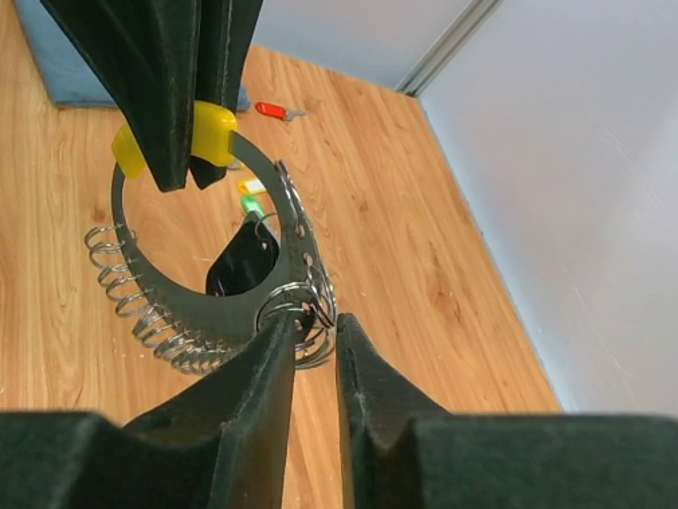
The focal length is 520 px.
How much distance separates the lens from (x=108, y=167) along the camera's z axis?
0.523 meters

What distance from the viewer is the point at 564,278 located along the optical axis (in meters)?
0.771

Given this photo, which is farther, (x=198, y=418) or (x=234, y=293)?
(x=234, y=293)

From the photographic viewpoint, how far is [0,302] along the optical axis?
0.399 meters

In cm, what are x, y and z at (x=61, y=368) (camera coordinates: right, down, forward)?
(-21.5, 8.8, 39.9)

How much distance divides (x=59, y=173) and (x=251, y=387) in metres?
0.479

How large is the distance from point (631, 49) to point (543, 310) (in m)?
0.389

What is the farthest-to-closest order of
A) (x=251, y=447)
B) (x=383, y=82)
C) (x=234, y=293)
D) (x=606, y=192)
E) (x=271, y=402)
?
(x=383, y=82), (x=606, y=192), (x=234, y=293), (x=271, y=402), (x=251, y=447)

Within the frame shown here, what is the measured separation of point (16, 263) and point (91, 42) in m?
0.335

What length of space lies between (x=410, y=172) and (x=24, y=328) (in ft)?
1.978

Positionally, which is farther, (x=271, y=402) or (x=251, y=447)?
(x=271, y=402)

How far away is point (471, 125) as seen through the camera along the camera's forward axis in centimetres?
92.7

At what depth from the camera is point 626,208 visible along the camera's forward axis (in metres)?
0.709

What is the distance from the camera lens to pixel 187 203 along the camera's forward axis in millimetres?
556

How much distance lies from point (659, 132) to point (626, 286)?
0.208 metres

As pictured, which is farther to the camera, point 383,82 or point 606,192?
point 383,82

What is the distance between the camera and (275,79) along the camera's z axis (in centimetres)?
77.1

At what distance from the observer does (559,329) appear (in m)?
0.772

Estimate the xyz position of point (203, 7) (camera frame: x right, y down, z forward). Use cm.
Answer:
(-3.6, -6.6, 13.9)

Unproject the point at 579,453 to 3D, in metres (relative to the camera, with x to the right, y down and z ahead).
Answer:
(0.015, 0.012, 0.032)

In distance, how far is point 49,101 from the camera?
0.525 metres

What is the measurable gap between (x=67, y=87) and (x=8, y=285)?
0.230 metres

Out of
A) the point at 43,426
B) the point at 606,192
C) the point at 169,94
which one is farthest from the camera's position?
the point at 606,192
